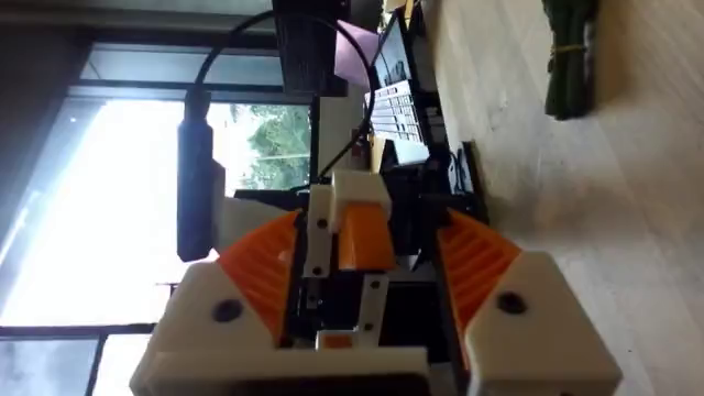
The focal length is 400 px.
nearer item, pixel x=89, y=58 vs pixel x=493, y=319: pixel x=493, y=319
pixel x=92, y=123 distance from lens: 3.39 meters
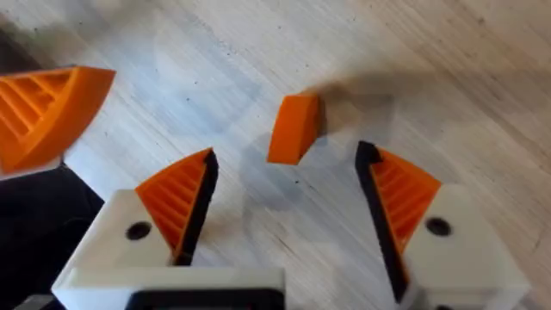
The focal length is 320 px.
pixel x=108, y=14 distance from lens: 0.31 meters
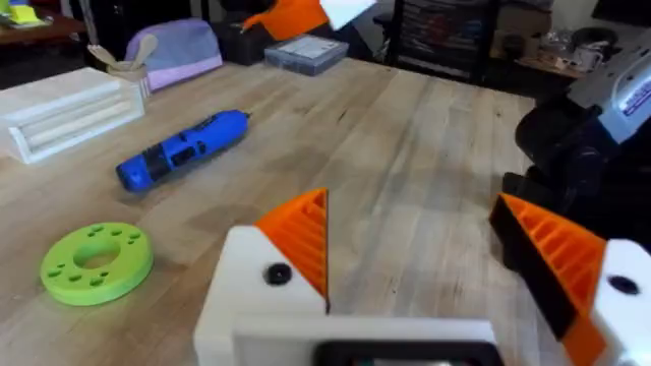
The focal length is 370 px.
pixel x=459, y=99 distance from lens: 0.82 meters
